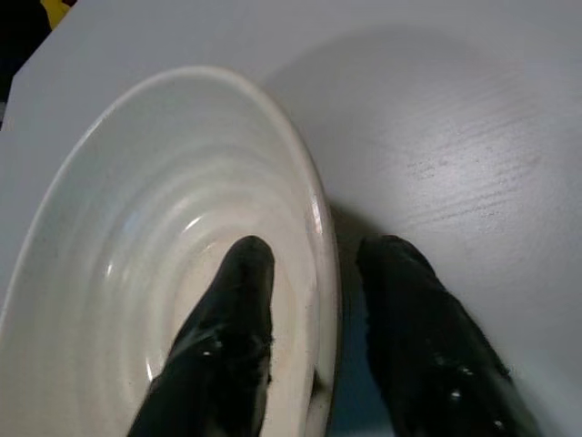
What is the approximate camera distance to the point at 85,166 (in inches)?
6.34

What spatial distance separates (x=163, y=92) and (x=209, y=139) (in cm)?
2.4

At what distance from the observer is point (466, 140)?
0.118 m

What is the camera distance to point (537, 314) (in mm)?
96

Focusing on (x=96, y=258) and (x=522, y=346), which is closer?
(x=522, y=346)

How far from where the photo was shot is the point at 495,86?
0.385ft

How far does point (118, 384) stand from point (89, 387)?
1.2 centimetres

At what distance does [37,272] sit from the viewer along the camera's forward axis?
16.5 centimetres

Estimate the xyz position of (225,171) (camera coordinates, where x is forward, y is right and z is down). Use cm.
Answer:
(15.1, -2.8, -1.8)

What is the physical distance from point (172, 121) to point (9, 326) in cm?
11.4

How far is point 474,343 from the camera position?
2.48 inches

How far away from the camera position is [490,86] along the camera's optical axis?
11.8cm

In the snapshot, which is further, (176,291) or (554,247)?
(176,291)

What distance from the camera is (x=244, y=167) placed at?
0.143 metres

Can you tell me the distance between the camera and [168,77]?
129 mm

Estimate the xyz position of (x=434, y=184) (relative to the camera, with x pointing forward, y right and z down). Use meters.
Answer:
(0.120, 0.047, -0.010)

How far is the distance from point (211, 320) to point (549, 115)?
0.357 feet

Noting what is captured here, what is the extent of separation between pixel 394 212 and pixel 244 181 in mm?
59

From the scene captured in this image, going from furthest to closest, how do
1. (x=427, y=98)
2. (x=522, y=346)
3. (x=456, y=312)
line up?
(x=427, y=98) > (x=522, y=346) > (x=456, y=312)

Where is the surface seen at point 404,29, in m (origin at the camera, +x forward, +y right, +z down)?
(0.143, 0.044, -0.073)

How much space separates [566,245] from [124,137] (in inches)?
6.30

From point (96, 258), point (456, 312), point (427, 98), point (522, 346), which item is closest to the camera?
point (456, 312)

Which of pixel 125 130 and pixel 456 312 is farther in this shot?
pixel 125 130
